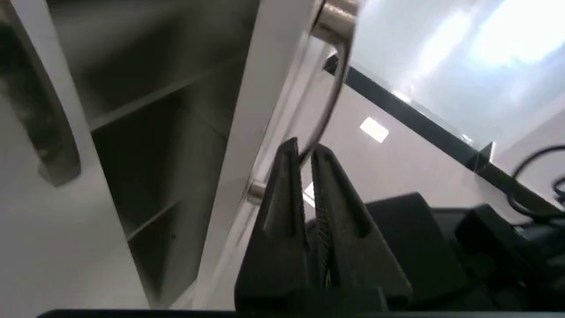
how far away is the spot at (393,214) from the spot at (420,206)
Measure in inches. 0.8 inches
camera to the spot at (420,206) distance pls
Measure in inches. 8.7 inches
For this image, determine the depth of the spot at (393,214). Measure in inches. 8.8 inches
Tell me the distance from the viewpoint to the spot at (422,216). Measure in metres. 0.217 metres
